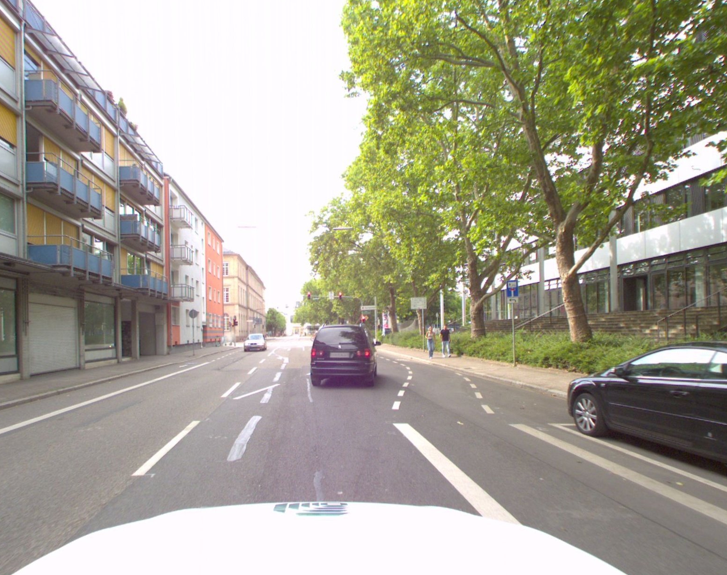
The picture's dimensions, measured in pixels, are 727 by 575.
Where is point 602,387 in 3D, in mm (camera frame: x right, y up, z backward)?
(3250, -1406, -6727)

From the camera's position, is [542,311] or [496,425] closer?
[496,425]

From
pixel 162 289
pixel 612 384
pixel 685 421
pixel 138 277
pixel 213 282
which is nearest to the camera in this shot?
pixel 685 421

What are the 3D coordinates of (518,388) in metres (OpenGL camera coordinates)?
(4.06, -2.74, -12.79)

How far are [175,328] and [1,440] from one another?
26.3 meters

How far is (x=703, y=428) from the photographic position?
5240mm

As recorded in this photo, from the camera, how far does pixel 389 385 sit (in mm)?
12739

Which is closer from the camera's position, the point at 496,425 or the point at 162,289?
the point at 496,425

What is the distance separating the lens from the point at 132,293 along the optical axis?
22030mm

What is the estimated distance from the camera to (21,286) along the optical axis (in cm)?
1380

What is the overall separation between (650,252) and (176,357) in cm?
2958

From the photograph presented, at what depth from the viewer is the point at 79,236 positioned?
1800 cm

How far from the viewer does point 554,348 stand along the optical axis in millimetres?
15985

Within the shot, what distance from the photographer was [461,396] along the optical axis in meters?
10.8

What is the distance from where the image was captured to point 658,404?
5805 mm

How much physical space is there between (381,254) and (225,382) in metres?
29.8

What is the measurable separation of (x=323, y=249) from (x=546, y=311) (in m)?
17.7

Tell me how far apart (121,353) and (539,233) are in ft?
66.4

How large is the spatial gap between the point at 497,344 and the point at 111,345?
1866 cm

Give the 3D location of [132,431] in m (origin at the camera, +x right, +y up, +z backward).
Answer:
(-3.68, -2.24, -6.61)

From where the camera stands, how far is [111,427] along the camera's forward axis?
7076mm

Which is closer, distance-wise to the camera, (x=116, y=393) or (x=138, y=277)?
(x=116, y=393)

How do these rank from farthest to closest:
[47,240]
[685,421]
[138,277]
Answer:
[138,277] → [47,240] → [685,421]
